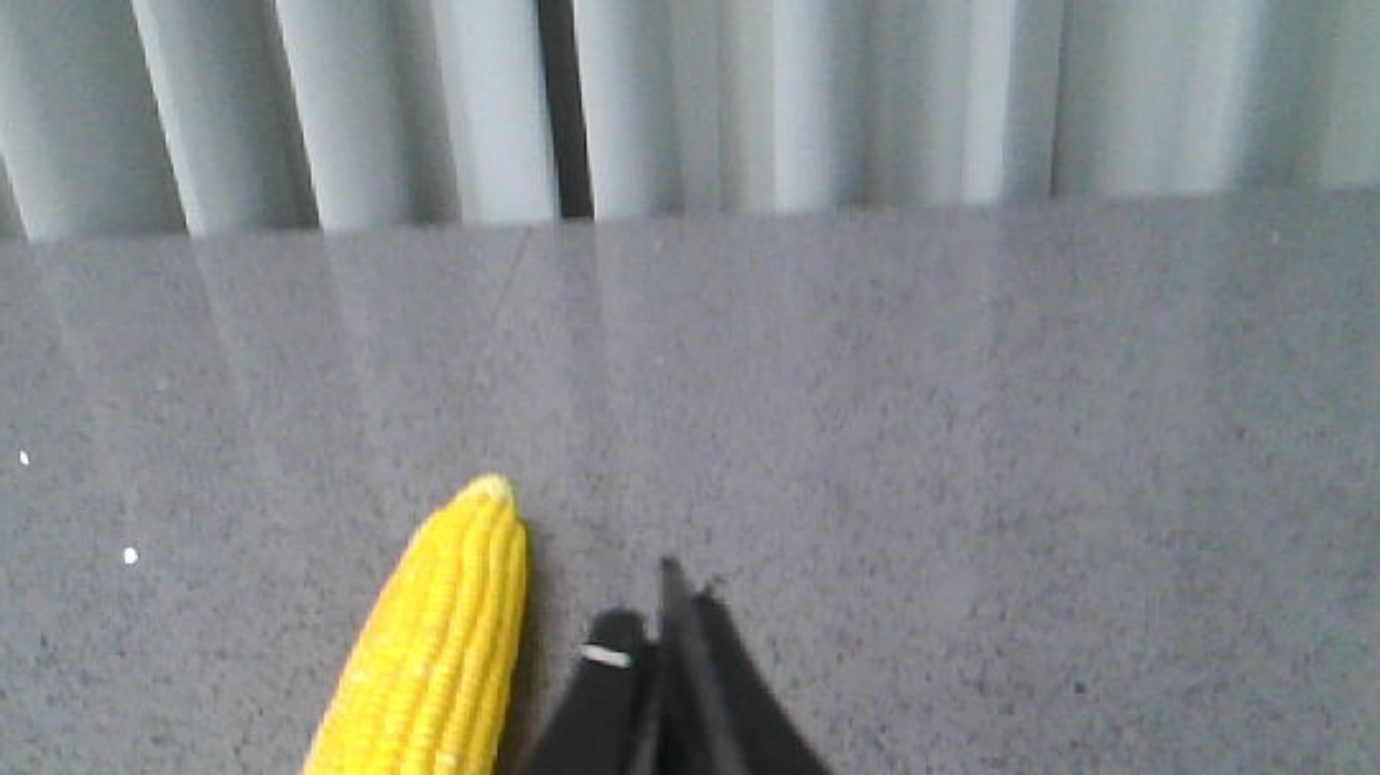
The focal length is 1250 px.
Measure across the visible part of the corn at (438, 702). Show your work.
Physical size ≈ 4.8 cm
Endpoints: (347, 664), (500, 728)
Size in the image = √((500 − 347)² + (728 − 664)²) = 166 px
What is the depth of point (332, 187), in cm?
79.5
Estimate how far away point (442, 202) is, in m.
0.824
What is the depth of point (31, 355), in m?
0.666
